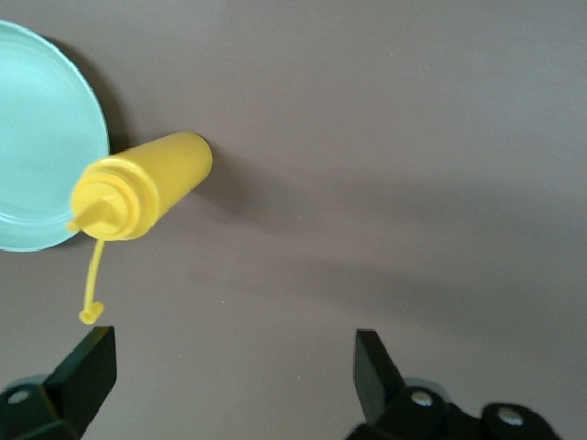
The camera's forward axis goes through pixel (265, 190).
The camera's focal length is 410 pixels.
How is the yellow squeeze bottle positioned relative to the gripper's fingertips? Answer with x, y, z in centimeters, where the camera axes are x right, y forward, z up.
[-6.1, 4.2, 5.8]

